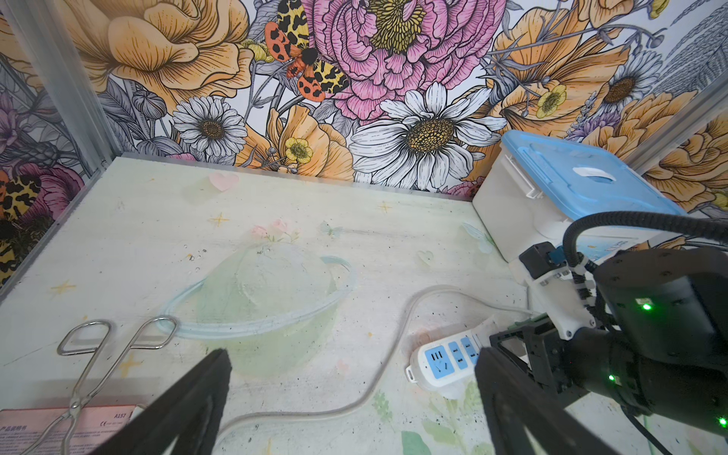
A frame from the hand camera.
the surface at 232,360 depth (from camera): 32.3 centimetres
the surface at 516,77 distance from lens: 49.2 centimetres
the surface at 580,377 camera range: 25.1 centimetres
the surface at 615,169 observed depth: 55.7 centimetres
the surface at 453,117 camera distance: 53.8 centimetres
